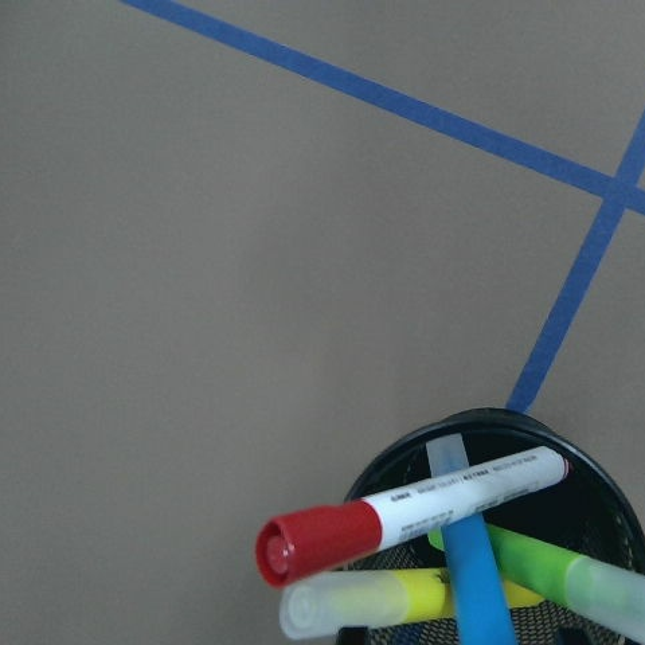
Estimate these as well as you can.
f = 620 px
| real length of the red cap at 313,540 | 2.9cm |
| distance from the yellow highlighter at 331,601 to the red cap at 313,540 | 2.1cm |
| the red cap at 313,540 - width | 1.3cm |
